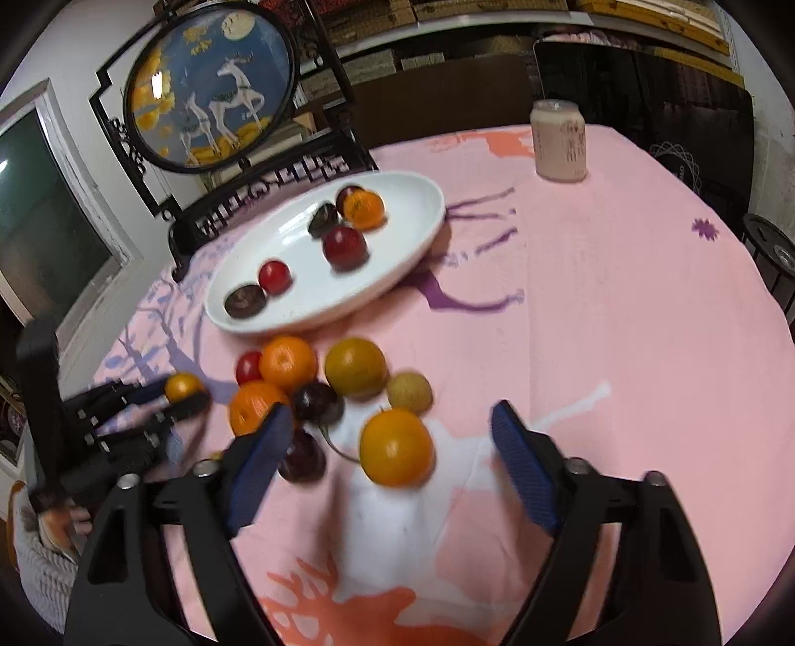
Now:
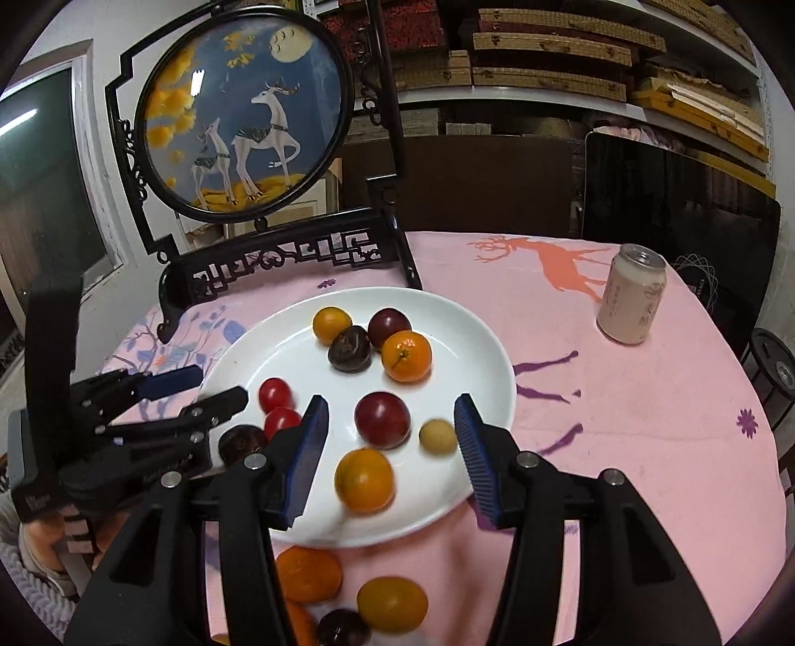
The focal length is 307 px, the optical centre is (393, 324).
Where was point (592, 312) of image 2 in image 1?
[532, 166]
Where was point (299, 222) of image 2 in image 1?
[276, 155]
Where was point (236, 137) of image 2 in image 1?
[211, 103]
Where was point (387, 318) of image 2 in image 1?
[348, 192]
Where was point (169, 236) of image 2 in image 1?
[170, 197]
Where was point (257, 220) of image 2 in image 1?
[241, 162]
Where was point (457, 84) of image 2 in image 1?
[403, 24]
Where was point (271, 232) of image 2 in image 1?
[254, 169]
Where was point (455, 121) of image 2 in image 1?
[410, 57]
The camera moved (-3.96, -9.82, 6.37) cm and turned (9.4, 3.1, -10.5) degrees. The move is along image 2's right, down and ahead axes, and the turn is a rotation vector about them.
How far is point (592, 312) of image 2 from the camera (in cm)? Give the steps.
Match in image 1: (532, 166)
Lens distortion: too large to triangulate
Depth ≈ 29.7 cm
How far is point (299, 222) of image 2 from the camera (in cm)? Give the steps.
Match in image 1: (276, 155)
Lens distortion: too large to triangulate
Depth ≈ 37.9 cm
